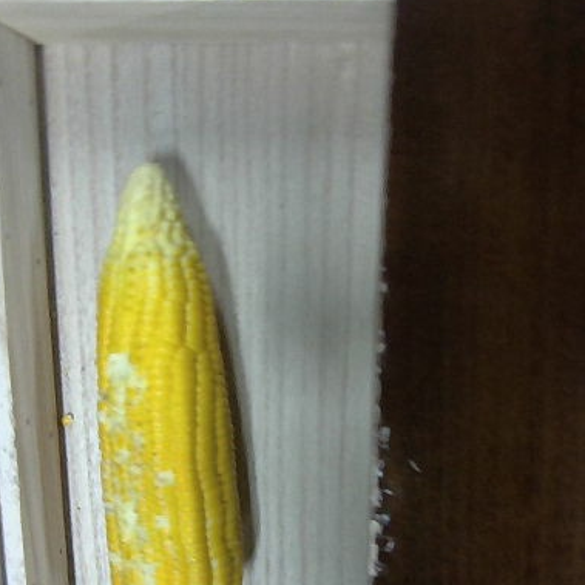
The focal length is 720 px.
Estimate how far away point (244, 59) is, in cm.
27.9
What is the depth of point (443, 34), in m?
0.199
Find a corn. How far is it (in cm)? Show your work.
Location: (164, 412)
Opposite edges: (98, 410), (228, 398)
Size in pixels = √((228 − 98)² + (410 − 398)²) = 131 px
Real size ≈ 4.7 cm
Depth = focal length × real size / size in pixels = 720 × 4.7 / 131 = 25.8 cm
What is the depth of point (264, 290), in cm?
29.4
